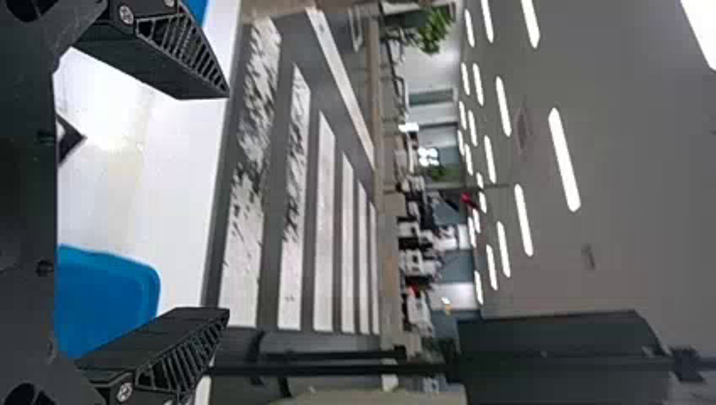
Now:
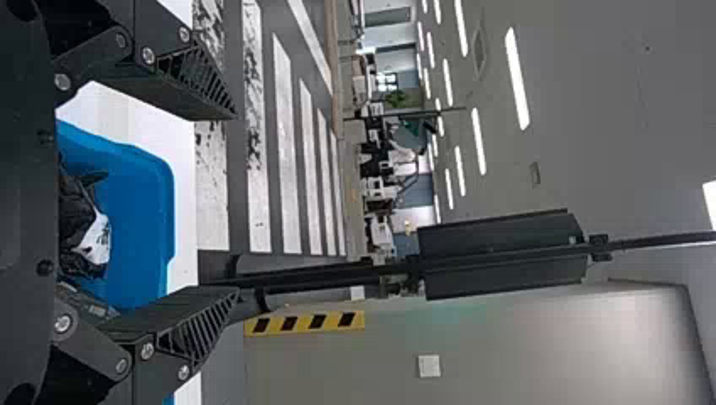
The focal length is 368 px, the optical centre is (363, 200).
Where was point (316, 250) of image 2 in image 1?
[348, 327]
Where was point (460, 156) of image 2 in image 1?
[503, 232]
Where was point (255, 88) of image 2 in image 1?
[299, 162]
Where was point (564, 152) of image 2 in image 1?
[622, 238]
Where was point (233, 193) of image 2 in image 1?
[266, 266]
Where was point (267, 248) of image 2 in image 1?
[296, 325]
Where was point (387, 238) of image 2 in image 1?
[424, 316]
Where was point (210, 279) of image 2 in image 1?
[229, 359]
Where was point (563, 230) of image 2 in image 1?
[635, 338]
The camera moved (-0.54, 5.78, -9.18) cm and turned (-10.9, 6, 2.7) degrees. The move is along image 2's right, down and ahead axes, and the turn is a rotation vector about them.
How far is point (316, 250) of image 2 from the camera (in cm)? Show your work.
In image 1: (348, 327)
Lens distortion: small
With the camera's turn undone = (348, 327) rotated by (10.9, -6, -2.7) degrees = (315, 255)
Parallax in y = 255 - 250 = 5 px, too small to triangulate
Depth by eye ~ 450.5 cm
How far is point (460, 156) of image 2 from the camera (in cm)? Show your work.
In image 1: (503, 232)
Lens distortion: small
With the camera's turn undone = (503, 232) rotated by (10.9, -6, -2.7) degrees = (460, 156)
Parallax in x = 460 - 460 = 0 px, too small to triangulate
Depth by eye ~ 790.7 cm
